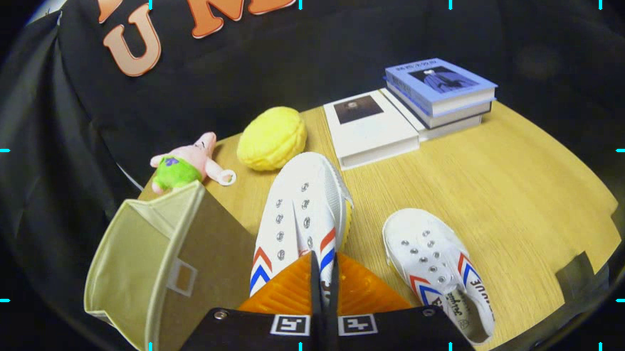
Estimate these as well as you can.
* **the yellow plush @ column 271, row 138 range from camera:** 17.5 inches
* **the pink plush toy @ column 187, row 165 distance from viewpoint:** 19.7 inches
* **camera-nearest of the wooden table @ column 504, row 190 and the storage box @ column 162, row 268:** The storage box
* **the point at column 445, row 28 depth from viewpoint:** 22.1 inches
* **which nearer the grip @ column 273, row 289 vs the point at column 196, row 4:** The grip @ column 273, row 289
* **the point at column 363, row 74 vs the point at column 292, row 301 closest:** The point at column 292, row 301
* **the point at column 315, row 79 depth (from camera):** 28.4 inches
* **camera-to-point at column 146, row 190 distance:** 26.1 inches
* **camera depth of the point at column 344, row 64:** 27.0 inches
